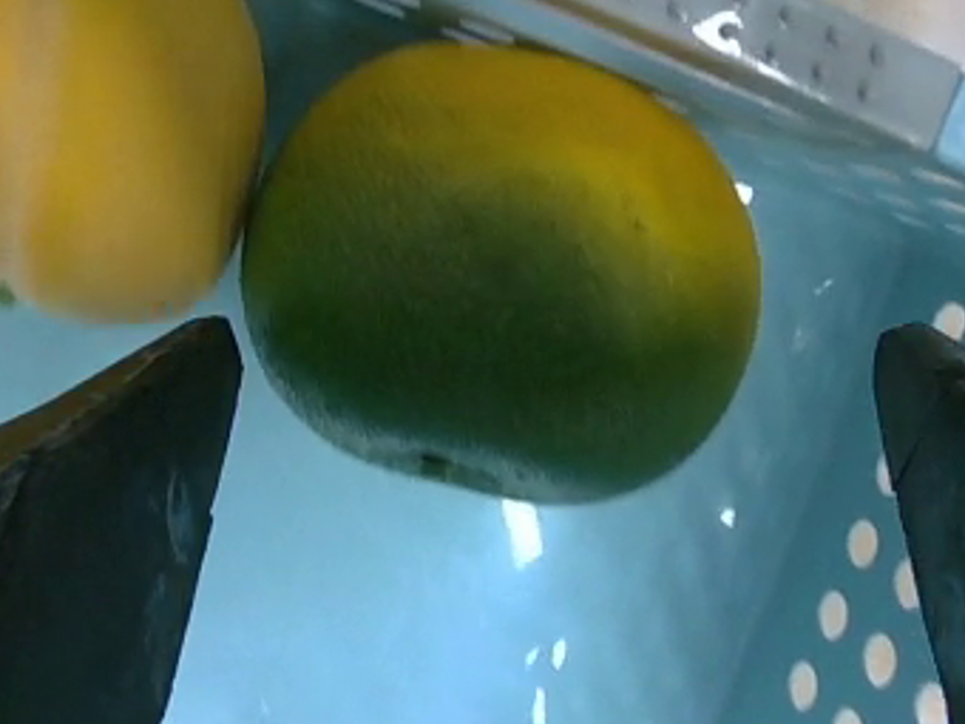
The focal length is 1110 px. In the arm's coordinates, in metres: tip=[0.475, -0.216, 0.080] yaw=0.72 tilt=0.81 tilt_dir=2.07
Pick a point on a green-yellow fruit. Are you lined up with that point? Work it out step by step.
Green-yellow fruit: at (500, 273)
Going straight down, the gripper lands at: (558, 354)
Gap right in the picture ≈ -0.009 m
Gap up in the picture ≈ 0.012 m
Picture right, in the arm's axes = (cos(yaw), sin(yaw)) = (cos(0.72), sin(0.72)) = (0.752, 0.659)
Picture up, in the arm's axes = (-sin(yaw), cos(yaw)) = (-0.659, 0.752)
Move = gap right * picture right + gap up * picture up = -0.009 * (0.752, 0.659) + 0.012 * (-0.659, 0.752) = (-0.015, 0.003) m
Target = tip + move = (0.475, -0.216) + (-0.015, 0.003) = (0.460, -0.213) m
Length of the move = sqrt((-0.015)^2 + 0.003^2) = 0.015 m
Lined up (within 0.02 m)? 0.015 < 0.02, so yes
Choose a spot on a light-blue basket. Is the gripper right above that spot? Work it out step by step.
Light-blue basket: at (665, 691)
Going straight down, the gripper lands at: (558, 354)
Gap right in the picture ≈ 0.036 m
Gap up in the picture ≈ -0.085 m
Picture right, in the arm's axes = (cos(yaw), sin(yaw)) = (cos(0.72), sin(0.72)) = (0.752, 0.659)
Picture up, in the arm's axes = (-sin(yaw), cos(yaw)) = (-0.659, 0.752)
Move = gap right * picture right + gap up * picture up = 0.036 * (0.752, 0.659) + (-0.085) * (-0.659, 0.752) = (0.083, -0.040) m
Target = tip + move = (0.475, -0.216) + (0.083, -0.040) = (0.558, -0.256) m
Length of the move = sqrt(0.083^2 + (-0.040)^2) = 0.092 m
Lined up (within 0.02 m)? 0.092 >= 0.02, so no
